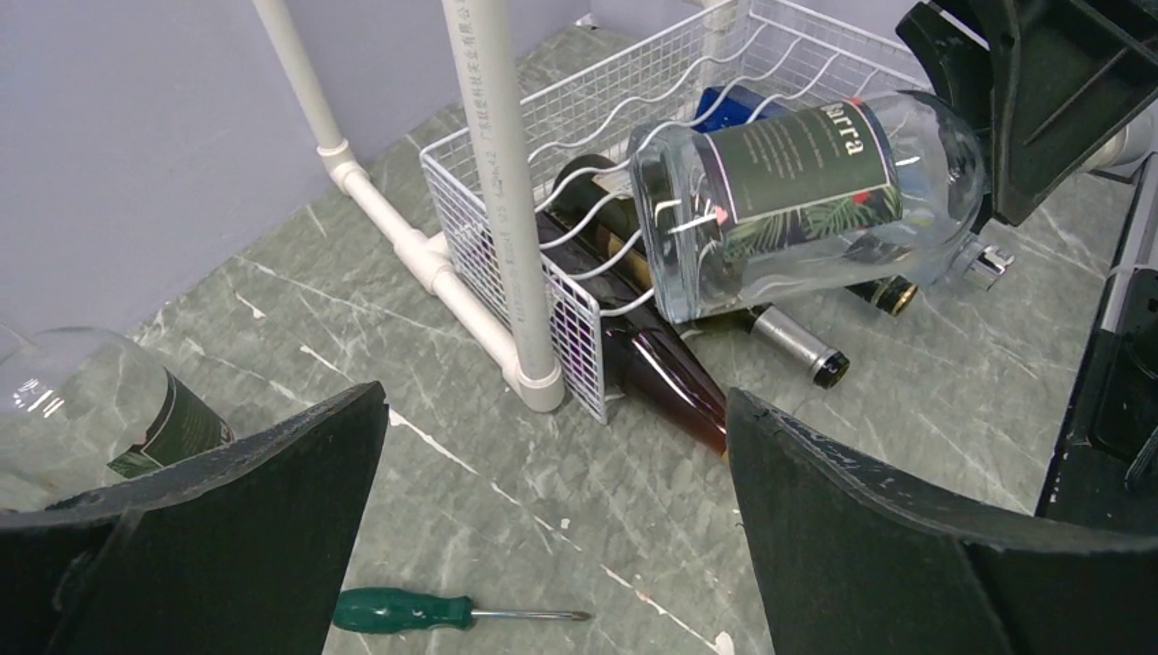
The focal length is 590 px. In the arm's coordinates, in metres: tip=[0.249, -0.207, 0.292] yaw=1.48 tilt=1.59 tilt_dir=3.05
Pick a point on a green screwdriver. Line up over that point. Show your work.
Green screwdriver: pixel (380, 610)
Spot straight below the gripper: (605, 649)
Error right in the image ≈ -0.137 m
Error up in the image ≈ 0.018 m
Image right, in the arm's axes = (cos(yaw), sin(yaw)) = (cos(1.48), sin(1.48)) = (0.091, 0.996)
Image up, in the arm's axes = (-sin(yaw), cos(yaw)) = (-0.996, 0.091)
Move = error right · image right + error up · image up = -0.137 · (0.091, 0.996) + 0.018 · (-0.996, 0.091) = (-0.030, -0.135) m
Target = tip + move = (0.249, -0.207) + (-0.030, -0.135) = (0.219, -0.342) m
Length of the move = √((-0.030)² + (-0.135)²) = 0.138 m
Lined up to begin with (within 0.02 m)? 0.138 ≥ 0.02, so no
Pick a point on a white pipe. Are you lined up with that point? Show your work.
White pipe: pixel (500, 128)
Spot straight below the gripper: (605, 649)
Error right in the image ≈ -0.031 m
Error up in the image ≈ 0.158 m
Image right, in the arm's axes = (cos(yaw), sin(yaw)) = (cos(1.48), sin(1.48)) = (0.091, 0.996)
Image up, in the arm's axes = (-sin(yaw), cos(yaw)) = (-0.996, 0.091)
Move = error right · image right + error up · image up = -0.031 · (0.091, 0.996) + 0.158 · (-0.996, 0.091) = (-0.160, -0.016) m
Target = tip + move = (0.249, -0.207) + (-0.160, -0.016) = (0.089, -0.223) m
Length of the move = √((-0.160)² + (-0.016)²) = 0.161 m
Lined up (within 0.02 m)? 0.161 ≥ 0.02, so no
